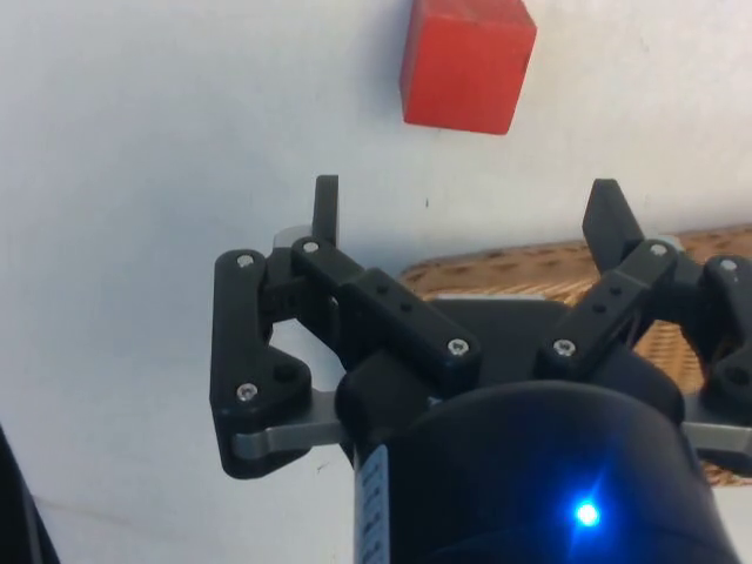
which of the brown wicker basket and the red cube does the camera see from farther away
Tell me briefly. The brown wicker basket, I'd say.
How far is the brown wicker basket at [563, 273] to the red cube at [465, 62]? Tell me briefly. Roughly 0.131 m.
